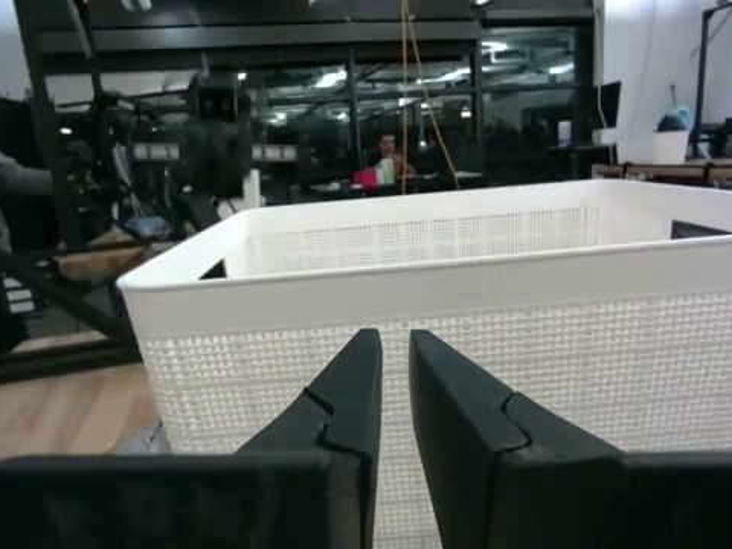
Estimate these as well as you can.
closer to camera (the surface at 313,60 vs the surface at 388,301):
The surface at 388,301
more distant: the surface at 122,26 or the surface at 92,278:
The surface at 122,26
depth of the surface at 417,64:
4.37 meters
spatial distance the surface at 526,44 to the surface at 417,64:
1.04 meters
